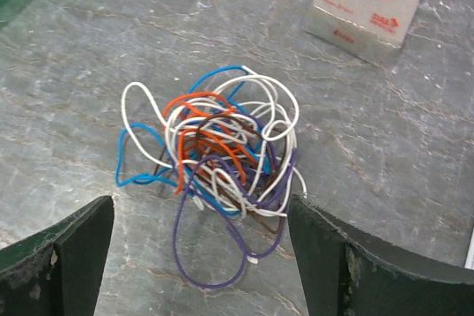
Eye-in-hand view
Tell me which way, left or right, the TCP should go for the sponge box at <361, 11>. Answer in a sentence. For alignment with the sponge box at <361, 11>, the direction of travel is right.
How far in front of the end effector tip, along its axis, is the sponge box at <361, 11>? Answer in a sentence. Along where the gripper points, the separation between its tips and the sponge box at <361, 11> is 15.4 centimeters.
